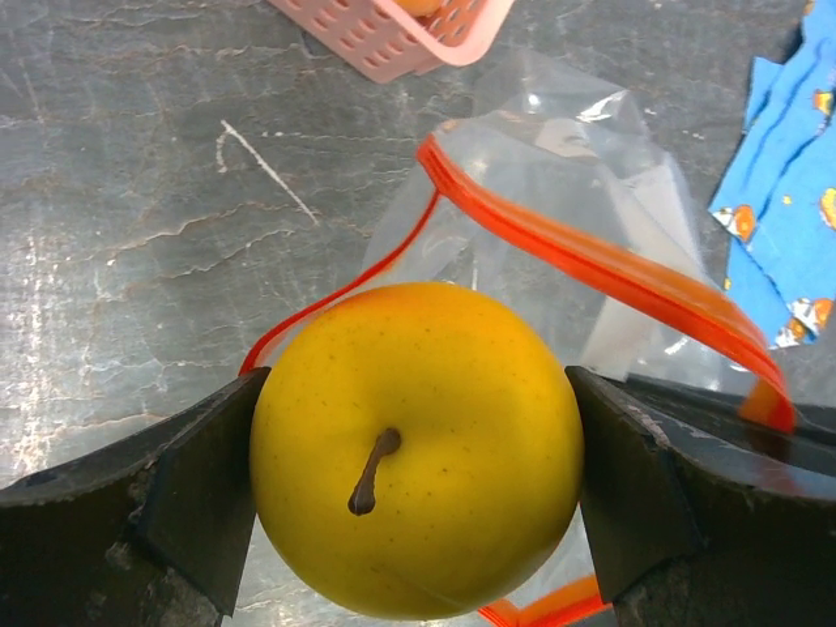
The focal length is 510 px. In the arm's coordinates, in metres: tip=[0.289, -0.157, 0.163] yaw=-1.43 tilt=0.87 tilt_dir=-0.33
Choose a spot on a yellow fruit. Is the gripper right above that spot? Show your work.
Yellow fruit: pixel (418, 392)
Spot straight below the gripper: (417, 378)
Error right in the image ~ -0.021 m
Error up in the image ~ 0.009 m, after correcting for the viewing angle (in raw pixels, the point is below the landing spot)
Image right, in the arm's axes = (cos(yaw), sin(yaw)) = (cos(-1.43), sin(-1.43)) = (0.140, -0.990)
Image up, in the arm's axes = (-sin(yaw), cos(yaw)) = (0.990, 0.140)
Move = error right * image right + error up * image up = -0.021 * (0.140, -0.990) + 0.009 * (0.990, 0.140) = (0.006, 0.022) m
New position = tip + move = (0.289, -0.157) + (0.006, 0.022) = (0.295, -0.135) m
Length of the move = sqrt(0.006**2 + 0.022**2) = 0.023 m
Lined up (within 0.02 m)? 0.023 >= 0.02, so no
